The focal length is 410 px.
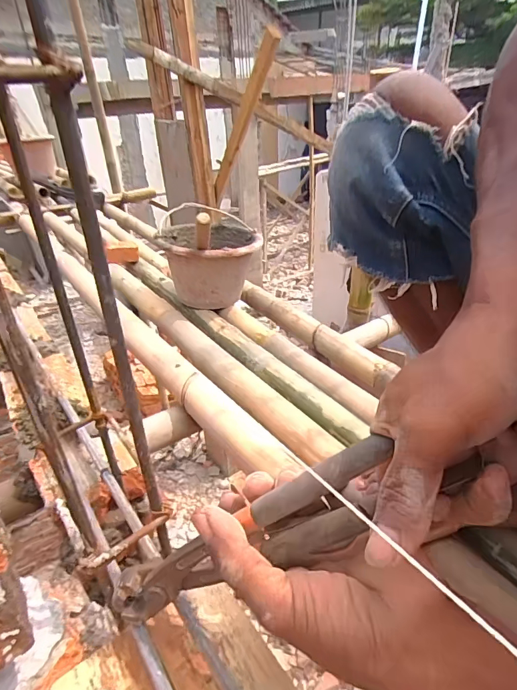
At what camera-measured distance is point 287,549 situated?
9.17 inches

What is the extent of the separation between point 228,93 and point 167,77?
0.271 m

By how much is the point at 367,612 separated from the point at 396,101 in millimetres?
353

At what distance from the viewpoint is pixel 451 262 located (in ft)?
1.141

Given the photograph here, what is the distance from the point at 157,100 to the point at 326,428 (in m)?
1.940

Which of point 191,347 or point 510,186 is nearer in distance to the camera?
point 510,186

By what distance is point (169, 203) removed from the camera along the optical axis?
255.2 centimetres

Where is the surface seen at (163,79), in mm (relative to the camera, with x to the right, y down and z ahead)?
(-418, -1175, 1816)

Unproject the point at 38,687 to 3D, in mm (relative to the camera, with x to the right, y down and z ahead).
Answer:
(-127, 197, 236)

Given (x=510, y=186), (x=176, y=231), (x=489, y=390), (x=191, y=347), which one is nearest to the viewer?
(x=489, y=390)

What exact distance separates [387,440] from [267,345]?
0.640 m

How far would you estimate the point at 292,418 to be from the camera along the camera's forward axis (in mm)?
635

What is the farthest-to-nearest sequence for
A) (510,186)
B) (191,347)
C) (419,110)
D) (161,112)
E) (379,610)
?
1. (161,112)
2. (191,347)
3. (419,110)
4. (510,186)
5. (379,610)

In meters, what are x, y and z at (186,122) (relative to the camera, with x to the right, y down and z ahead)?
(-0.339, -1.047, 1.935)

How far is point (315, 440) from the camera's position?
0.599 meters

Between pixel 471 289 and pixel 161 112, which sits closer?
pixel 471 289

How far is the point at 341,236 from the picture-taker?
39.8 cm

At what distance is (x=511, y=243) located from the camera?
0.211 m

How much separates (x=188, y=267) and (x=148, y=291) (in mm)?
205

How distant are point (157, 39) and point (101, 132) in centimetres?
57.0

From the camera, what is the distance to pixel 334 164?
379 mm

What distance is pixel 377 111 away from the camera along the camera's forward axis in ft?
1.085

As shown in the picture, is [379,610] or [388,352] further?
[388,352]
